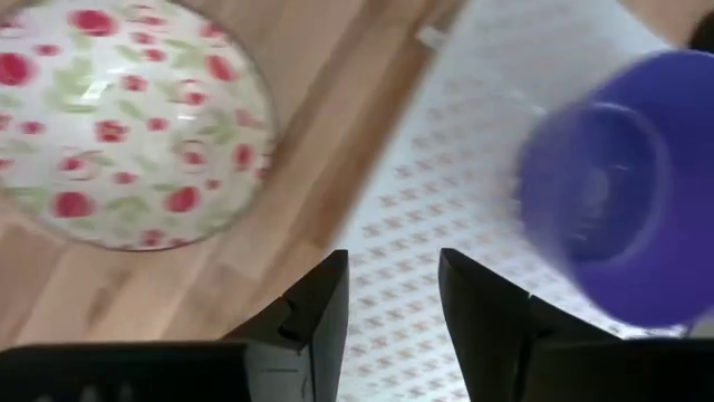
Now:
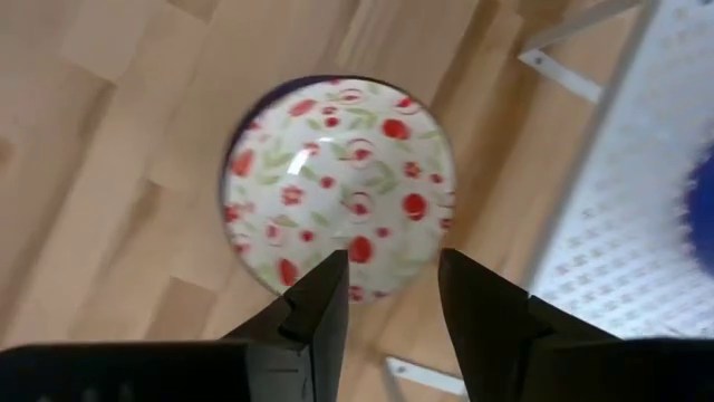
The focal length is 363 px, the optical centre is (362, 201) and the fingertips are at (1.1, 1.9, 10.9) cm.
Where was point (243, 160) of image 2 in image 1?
[9, 65]
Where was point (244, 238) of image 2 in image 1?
[4, 153]
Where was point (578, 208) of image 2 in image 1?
[392, 164]
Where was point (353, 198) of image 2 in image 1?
[186, 145]
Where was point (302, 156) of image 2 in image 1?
[122, 89]
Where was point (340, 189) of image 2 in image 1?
[173, 134]
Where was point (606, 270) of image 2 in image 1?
[426, 238]
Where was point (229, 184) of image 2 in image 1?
out of view
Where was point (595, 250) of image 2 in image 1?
[412, 214]
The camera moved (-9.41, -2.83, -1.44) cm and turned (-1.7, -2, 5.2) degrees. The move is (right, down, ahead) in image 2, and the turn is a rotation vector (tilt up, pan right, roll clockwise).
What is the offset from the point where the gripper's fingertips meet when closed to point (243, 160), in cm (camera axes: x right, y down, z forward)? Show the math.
Same point in image 1: (9, 65)
Lens distortion: small
Without the rotation = (9, 65) rotated by (1.7, 2, -5.2) degrees = (19, 89)
Shift in x = 19 − 243 = -224 px
Pixels from centre = 19 − 362 = -343 px
Depth = (focal length × move right − pixels from centre × move ahead) ÷ shift = (363 × (-9.41) − (-343) × (-1.44)) ÷ (-224) = (-3415.83 − 493.92) ÷ (-224) = -3909.75 ÷ (-224) = 17.5 cm
Right of the camera = (x − centre x) × depth ÷ focal length = (243 − 362) × 17.5 ÷ 363 = -5.7 cm
Down from the camera = (y − centre y) × depth ÷ focal length = (160 − 201) × 17.5 ÷ 363 = -2.0 cm
From the fingertips = (right, down, depth) − fingertips = (-5.7, -2.0, 17.5) − (1.1, 1.9, 10.9) = (-6.8, -3.9, 6.6) cm
If I closed now, would that point be between the fingertips? no
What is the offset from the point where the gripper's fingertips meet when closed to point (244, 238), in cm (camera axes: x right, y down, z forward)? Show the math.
Same point in image 1: (4, 153)
Lens distortion: small
Without the rotation = (4, 153) rotated by (1.7, 2, -5.2) degrees = (24, 175)
Shift in x = 24 − 244 = -220 px
Pixels from centre = 24 − 362 = -338 px
Depth = (focal length × move right − pixels from centre × move ahead) ÷ shift = (363 × (-9.41) − (-338) × (-1.44)) ÷ (-220) = (-3415.83 − 486.72) ÷ (-220) = -3902.55 ÷ (-220) = 17.7 cm
Right of the camera = (x − centre x) × depth ÷ focal length = (244 − 362) × 17.7 ÷ 363 = -5.8 cm
Down from the camera = (y − centre y) × depth ÷ focal length = (238 − 201) × 17.7 ÷ 363 = 1.8 cm
From the fingertips = (right, down, depth) − fingertips = (-5.8, 1.8, 17.7) − (1.1, 1.9, 10.9) = (-6.9, -0.1, 6.8) cm
If I closed now, would that point be between the fingertips? no
